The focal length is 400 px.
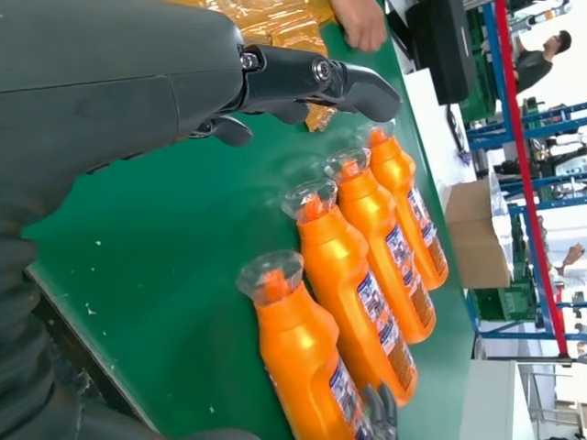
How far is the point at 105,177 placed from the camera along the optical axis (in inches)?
10.67

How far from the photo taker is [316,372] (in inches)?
12.82

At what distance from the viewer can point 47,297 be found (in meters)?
0.228

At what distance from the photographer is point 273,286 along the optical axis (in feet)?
1.053
